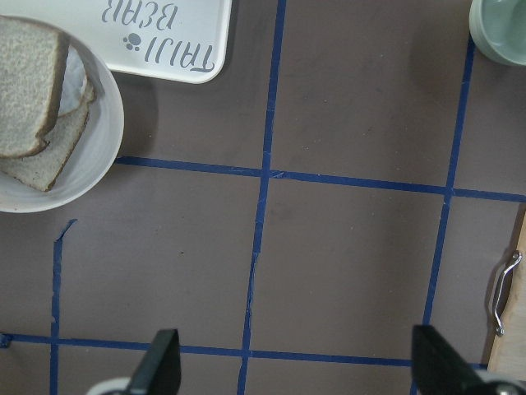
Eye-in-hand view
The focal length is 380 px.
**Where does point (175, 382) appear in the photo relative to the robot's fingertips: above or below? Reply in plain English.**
In the photo, point (175, 382) is below the robot's fingertips.

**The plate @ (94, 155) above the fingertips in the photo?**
Yes.

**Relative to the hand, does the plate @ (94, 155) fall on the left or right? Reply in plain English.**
Horizontally, the plate @ (94, 155) is offset from the gripper to the left.

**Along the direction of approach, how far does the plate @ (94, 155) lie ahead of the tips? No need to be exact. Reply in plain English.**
Moving straight along its axis, the tool tip reaches the level of the plate @ (94, 155) after 290 mm.

